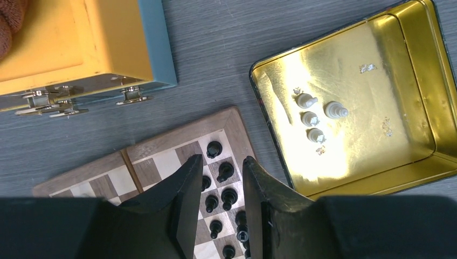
Prompt: The gripper must shift which way to line up with the gold-coloured tray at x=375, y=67, left or right?
Response: Relative to the end effector, the gold-coloured tray falls on the right.

Prompt: Distance from the jaw tips to the gold-coloured tray along the approach axis? No need to be exact.
Response: For the fingertips to be even with the gold-coloured tray, the arm must advance 14 centimetres.

